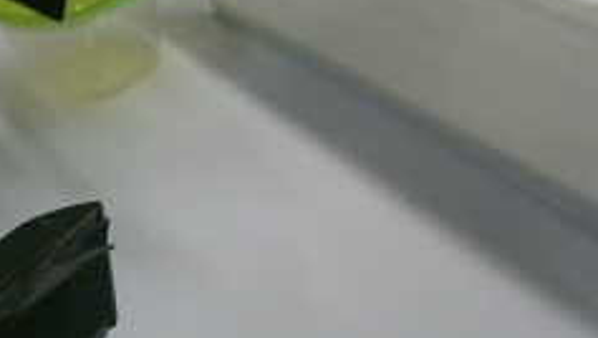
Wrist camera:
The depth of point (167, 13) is 40.5 cm.
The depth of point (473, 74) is 29.3 cm.
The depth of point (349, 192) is 26.0 cm.
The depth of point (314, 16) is 35.4 cm.
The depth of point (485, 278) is 21.8 cm.
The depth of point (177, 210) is 26.3 cm.
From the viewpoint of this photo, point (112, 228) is 25.9 cm away.
